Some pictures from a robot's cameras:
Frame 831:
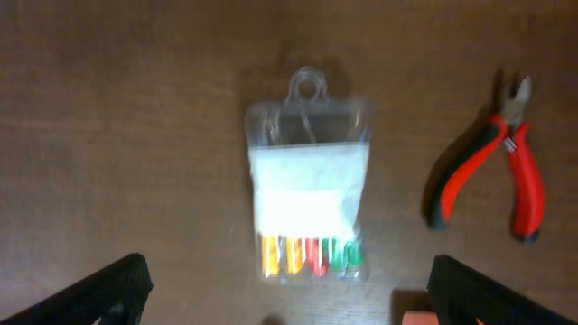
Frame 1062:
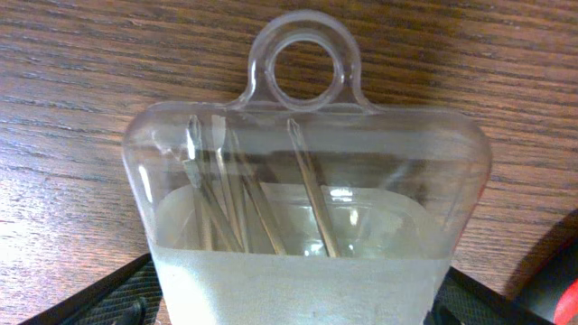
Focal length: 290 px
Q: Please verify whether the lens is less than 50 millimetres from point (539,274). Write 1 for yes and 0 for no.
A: 0
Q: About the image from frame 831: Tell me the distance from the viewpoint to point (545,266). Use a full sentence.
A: The z-distance from the camera to point (545,266) is 211 millimetres.
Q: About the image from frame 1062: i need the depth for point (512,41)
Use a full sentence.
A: From the lens, point (512,41) is about 75 millimetres away.
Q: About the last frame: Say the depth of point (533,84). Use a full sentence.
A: The z-distance from the camera to point (533,84) is 79 millimetres.
